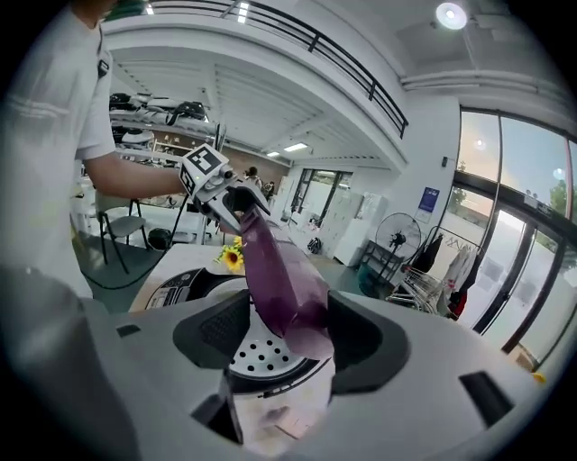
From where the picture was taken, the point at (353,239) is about 283 cm away.
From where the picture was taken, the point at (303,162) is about 561 cm away.
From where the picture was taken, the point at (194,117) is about 108 cm away.
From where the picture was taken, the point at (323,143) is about 345 cm away.
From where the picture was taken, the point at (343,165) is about 411 cm away.
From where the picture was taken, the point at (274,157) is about 560 cm away.
